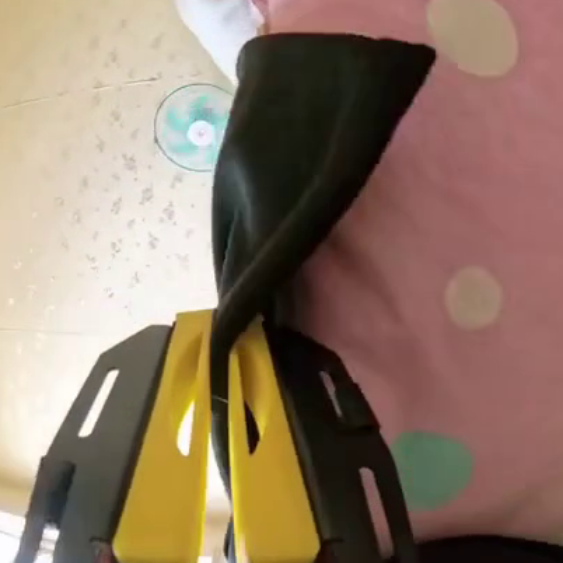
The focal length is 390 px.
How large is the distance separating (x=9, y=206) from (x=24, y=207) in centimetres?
10.6

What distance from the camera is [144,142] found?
1.829 m

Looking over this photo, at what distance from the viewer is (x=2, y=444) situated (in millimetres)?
2341

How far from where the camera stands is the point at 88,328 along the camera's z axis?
2099 millimetres

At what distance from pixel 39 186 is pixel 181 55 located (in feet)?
3.357

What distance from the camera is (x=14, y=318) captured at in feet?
6.732

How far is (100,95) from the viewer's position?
5.714 feet

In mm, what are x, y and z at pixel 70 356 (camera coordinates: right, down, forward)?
(-1291, 448, 2148)

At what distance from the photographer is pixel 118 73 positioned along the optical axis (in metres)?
1.717

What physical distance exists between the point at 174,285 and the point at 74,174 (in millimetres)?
805

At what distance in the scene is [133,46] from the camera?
1.683m

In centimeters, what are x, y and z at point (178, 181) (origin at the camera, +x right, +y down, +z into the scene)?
(-50.3, -50.9, 189.5)

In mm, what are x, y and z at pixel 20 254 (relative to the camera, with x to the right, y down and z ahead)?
(-1496, -191, 1944)

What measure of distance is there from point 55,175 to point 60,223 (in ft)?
0.868

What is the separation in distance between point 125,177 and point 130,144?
0.168 metres

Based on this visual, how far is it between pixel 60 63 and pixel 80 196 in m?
0.731

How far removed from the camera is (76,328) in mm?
2095

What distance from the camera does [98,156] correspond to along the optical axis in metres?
1.830
